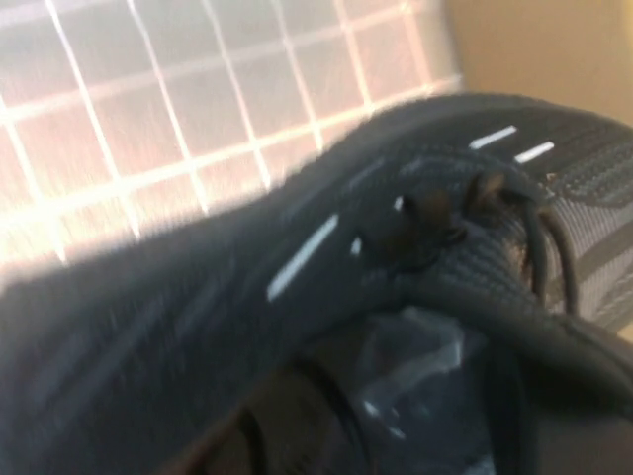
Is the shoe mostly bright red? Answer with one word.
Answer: No
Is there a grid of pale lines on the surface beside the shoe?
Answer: Yes, there is.
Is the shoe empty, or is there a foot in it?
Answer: The shoe is empty, with no foot in it.
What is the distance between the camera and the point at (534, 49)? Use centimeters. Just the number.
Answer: 32.4
